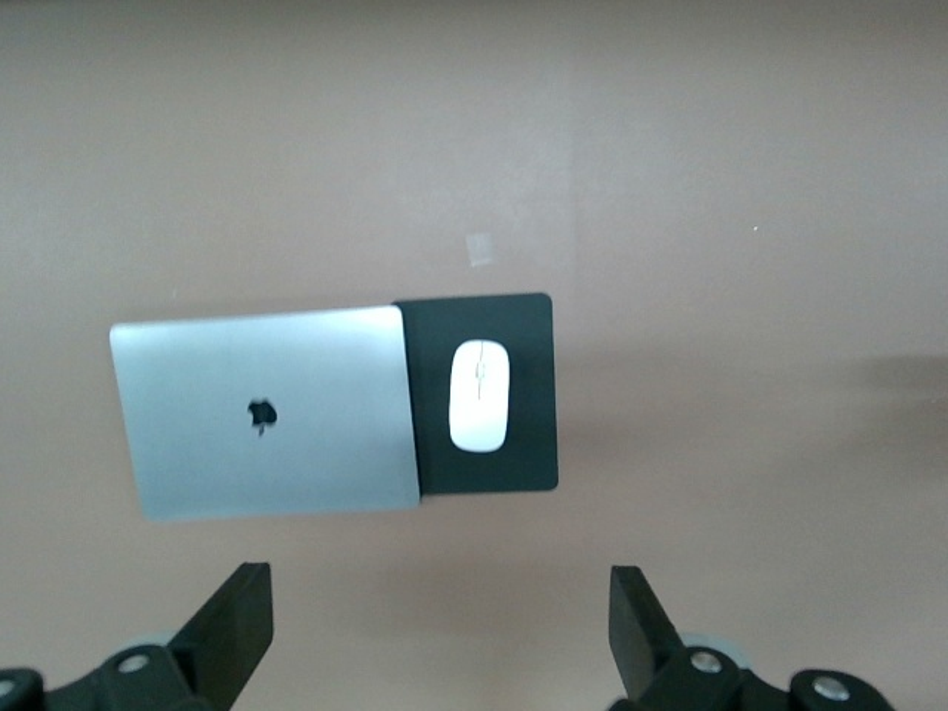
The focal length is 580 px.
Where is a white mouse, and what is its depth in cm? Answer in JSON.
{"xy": [482, 362], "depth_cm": 57.4}
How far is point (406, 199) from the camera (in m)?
0.555
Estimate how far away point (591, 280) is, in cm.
56.3
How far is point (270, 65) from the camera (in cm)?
53.8
